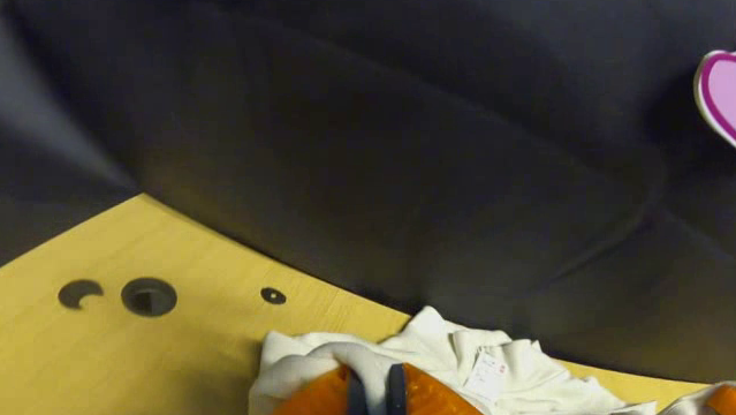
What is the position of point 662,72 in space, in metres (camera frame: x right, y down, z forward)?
(0.169, -0.089, 0.148)

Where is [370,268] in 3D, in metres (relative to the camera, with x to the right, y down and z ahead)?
(0.002, 0.061, 0.323)

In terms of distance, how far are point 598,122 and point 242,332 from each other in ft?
1.053

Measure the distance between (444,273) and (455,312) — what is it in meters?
0.064

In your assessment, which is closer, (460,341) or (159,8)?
(159,8)

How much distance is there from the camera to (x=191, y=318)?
0.927ft

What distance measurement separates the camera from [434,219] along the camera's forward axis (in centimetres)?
26.2

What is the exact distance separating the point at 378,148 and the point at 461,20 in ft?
0.350

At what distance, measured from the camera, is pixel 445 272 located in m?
0.297

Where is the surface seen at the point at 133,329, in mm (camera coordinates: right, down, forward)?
(-197, 115, 248)

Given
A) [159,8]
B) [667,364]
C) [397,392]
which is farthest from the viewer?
[667,364]

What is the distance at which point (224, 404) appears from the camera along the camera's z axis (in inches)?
8.67

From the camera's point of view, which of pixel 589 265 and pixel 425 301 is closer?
pixel 589 265

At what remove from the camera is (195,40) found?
0.222 metres

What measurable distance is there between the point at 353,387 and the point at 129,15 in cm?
33.2

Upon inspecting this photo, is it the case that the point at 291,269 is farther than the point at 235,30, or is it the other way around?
the point at 291,269

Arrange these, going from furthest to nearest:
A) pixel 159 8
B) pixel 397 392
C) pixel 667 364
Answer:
1. pixel 667 364
2. pixel 159 8
3. pixel 397 392

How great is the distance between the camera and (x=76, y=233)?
0.316m

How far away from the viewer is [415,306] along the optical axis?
1.120 ft

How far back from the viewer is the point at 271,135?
0.845 feet

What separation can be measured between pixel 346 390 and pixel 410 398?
0.073ft

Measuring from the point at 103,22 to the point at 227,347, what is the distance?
0.343 m

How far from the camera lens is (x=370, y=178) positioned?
0.256 metres
